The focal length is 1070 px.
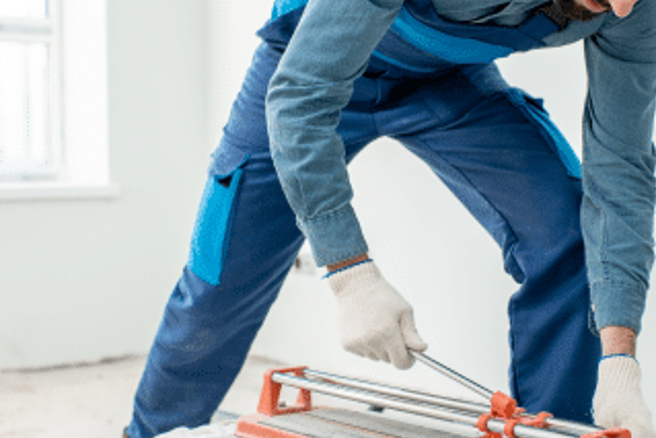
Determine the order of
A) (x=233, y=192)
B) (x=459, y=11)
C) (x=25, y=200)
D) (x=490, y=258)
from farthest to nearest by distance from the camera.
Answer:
(x=25, y=200), (x=490, y=258), (x=233, y=192), (x=459, y=11)

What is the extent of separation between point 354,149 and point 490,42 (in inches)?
12.4

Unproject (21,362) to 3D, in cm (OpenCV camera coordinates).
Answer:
(-88, 41, 311)

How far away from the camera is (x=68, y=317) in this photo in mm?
3181

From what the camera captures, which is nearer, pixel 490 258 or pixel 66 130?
pixel 490 258

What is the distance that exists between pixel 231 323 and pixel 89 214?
1.63 metres

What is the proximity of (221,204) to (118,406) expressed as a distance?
1.23 metres

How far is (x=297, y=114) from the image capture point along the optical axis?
4.23 feet

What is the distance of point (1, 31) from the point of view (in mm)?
3289

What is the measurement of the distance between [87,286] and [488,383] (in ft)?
4.40

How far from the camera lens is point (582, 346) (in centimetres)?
150

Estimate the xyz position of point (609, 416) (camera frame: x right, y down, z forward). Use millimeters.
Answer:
(359, 251, 1348)

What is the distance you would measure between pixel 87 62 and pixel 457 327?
1.48 metres

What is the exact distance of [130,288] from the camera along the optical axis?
3.29 meters

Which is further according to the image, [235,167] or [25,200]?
[25,200]

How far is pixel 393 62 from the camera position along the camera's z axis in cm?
151

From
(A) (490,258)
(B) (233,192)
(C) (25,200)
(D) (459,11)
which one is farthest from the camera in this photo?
(C) (25,200)

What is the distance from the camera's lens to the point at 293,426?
4.68 feet

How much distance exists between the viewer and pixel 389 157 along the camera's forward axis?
272 cm

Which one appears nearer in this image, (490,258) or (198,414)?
(198,414)

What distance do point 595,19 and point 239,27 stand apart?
197cm

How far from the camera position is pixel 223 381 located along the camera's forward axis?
1.72 metres

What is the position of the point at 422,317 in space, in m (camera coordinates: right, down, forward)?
(0.23, 0.24, 2.61)
